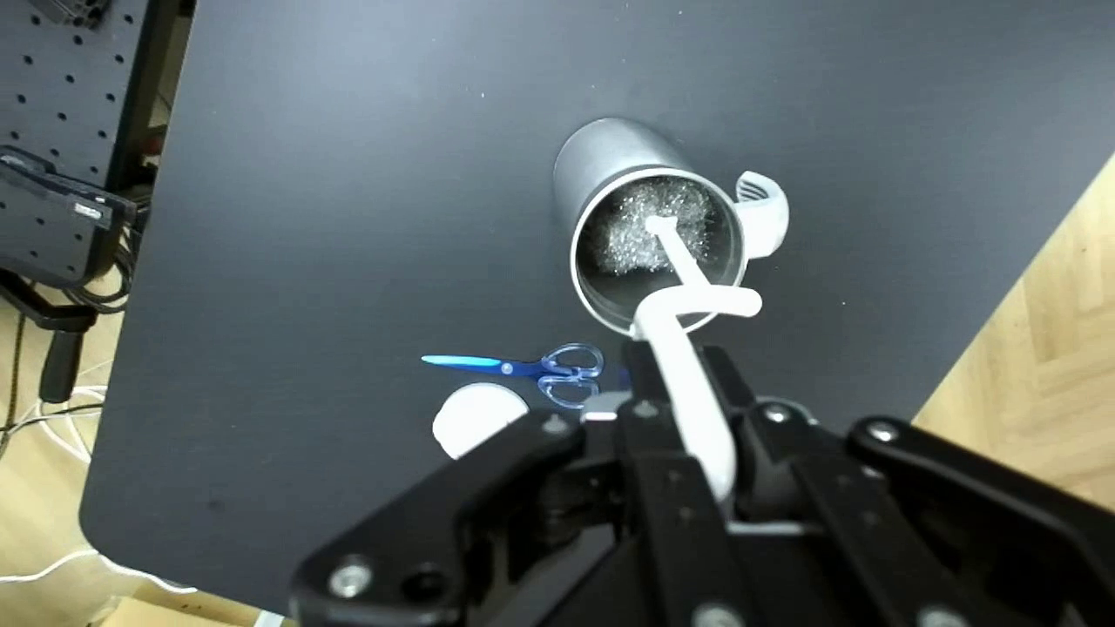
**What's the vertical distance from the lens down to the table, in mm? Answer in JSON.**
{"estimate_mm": 523}

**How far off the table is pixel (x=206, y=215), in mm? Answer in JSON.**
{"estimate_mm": 0}

